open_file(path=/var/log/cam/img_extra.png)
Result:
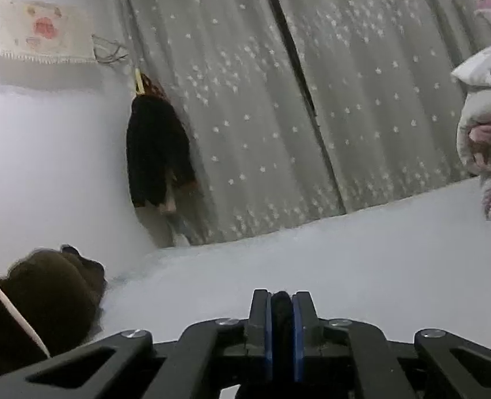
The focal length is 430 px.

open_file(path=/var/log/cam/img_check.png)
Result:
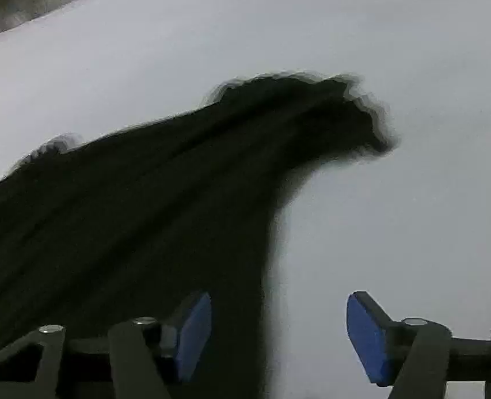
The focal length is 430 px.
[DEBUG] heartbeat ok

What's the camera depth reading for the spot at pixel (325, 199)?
about 0.30 m
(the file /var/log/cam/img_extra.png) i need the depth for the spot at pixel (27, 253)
about 2.01 m
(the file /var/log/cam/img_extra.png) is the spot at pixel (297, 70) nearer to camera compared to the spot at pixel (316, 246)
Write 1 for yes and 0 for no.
0
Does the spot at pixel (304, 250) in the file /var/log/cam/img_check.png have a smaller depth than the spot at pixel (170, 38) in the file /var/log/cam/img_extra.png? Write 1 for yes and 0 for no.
1
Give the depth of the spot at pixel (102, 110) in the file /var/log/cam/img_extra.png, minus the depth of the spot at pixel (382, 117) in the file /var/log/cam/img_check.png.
2.43 m
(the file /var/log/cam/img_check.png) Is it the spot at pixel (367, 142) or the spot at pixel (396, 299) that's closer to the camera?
the spot at pixel (396, 299)
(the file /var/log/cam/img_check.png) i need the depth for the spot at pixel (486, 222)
about 0.24 m
